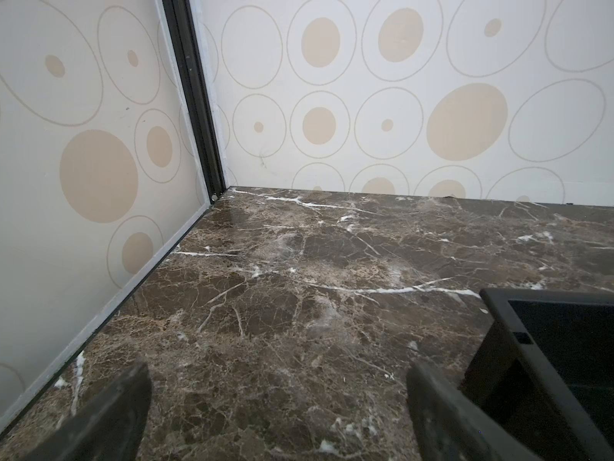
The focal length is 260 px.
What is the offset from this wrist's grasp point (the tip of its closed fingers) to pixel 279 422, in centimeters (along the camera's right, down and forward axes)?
(-0.9, 7.6, 8.7)

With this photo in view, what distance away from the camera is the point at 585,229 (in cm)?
36.5

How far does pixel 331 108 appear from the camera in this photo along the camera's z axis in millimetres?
439

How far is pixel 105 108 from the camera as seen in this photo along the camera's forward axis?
0.955 ft

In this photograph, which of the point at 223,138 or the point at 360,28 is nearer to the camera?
the point at 360,28

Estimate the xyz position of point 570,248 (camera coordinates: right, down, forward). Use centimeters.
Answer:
(30.2, 2.0, 33.4)

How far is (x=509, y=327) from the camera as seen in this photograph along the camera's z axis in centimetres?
15.2

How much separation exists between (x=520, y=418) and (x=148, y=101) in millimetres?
490

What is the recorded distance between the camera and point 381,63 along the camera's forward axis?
1.308 ft

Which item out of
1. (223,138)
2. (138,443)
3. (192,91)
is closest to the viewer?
(138,443)

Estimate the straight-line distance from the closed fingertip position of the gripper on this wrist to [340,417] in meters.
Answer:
0.122

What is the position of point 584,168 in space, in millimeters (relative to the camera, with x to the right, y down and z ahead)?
(410, -86, 432)

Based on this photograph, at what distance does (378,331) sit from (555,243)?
0.861 ft

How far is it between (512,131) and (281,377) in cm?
46.3

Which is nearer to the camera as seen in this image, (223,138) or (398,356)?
(398,356)

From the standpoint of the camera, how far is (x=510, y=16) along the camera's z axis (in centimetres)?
35.7

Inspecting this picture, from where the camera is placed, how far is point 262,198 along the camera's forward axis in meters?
0.451

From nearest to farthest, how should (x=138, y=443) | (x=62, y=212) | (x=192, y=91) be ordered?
(x=138, y=443) → (x=62, y=212) → (x=192, y=91)

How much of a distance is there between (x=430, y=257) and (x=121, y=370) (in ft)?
1.097

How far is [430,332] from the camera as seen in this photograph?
0.790 feet

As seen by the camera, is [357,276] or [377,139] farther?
[377,139]

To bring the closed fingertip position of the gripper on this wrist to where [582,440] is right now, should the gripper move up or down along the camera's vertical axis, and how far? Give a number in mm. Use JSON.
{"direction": "down", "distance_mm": 26}

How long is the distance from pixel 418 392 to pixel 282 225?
0.304 meters

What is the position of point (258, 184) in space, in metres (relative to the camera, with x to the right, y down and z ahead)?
(-0.103, -0.089, 0.530)

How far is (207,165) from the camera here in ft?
1.626

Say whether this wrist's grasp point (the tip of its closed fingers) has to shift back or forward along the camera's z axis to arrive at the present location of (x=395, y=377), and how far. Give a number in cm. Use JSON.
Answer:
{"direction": "forward", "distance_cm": 11.4}

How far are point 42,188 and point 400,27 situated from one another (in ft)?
1.557
